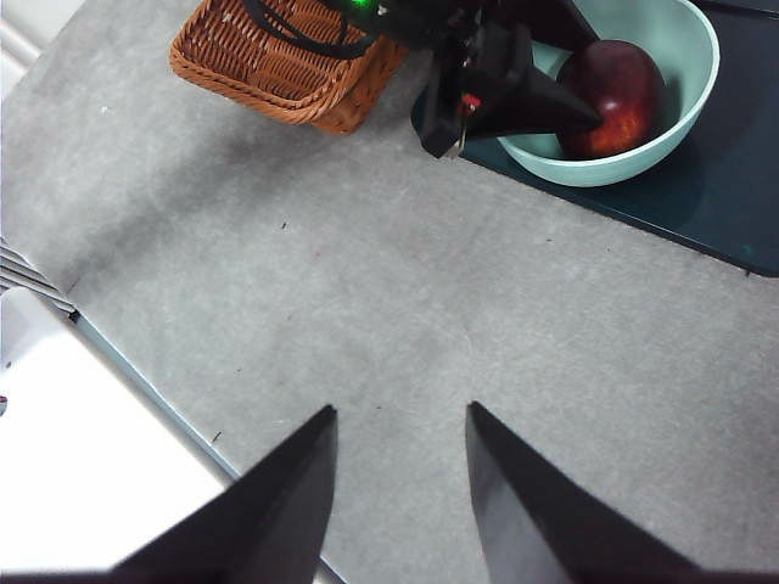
Aligning with the dark tray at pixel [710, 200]. Lateral correction? Vertical correction, in cm?
=> right by 16.8, up by 0.9
Which direction along the image's vertical axis must the gripper shift to point at the basket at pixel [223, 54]?
=> up
For the next grasp on the teal bowl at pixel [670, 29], shift left or shift right?
=> right
How much left-right adjustment before the fingers are lined up with the basket, in cm?
=> left by 15.0
If the gripper moves 9 centimeters in the direction it points, is it still short of the dark tray, or not? (yes/no)
=> yes
